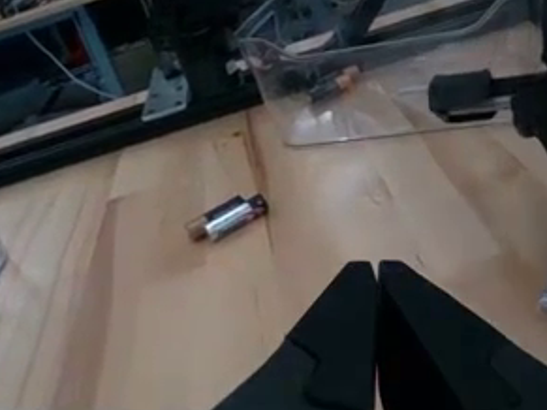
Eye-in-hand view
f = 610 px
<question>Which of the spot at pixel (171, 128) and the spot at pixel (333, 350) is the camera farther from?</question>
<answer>In terms of distance to the camera, between the spot at pixel (171, 128) and the spot at pixel (333, 350) the larger belongs to the spot at pixel (171, 128).</answer>
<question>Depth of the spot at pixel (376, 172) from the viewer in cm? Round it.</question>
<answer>In camera coordinates, the spot at pixel (376, 172) has a depth of 47 cm.</answer>
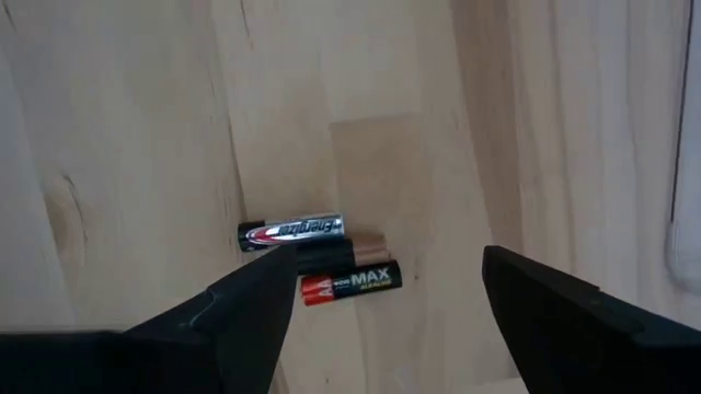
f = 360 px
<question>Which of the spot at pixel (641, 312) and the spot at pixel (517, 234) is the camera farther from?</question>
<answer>In terms of distance to the camera, between the spot at pixel (641, 312) and the spot at pixel (517, 234) the larger belongs to the spot at pixel (517, 234).</answer>
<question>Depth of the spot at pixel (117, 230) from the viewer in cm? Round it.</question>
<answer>In camera coordinates, the spot at pixel (117, 230) has a depth of 17 cm.</answer>
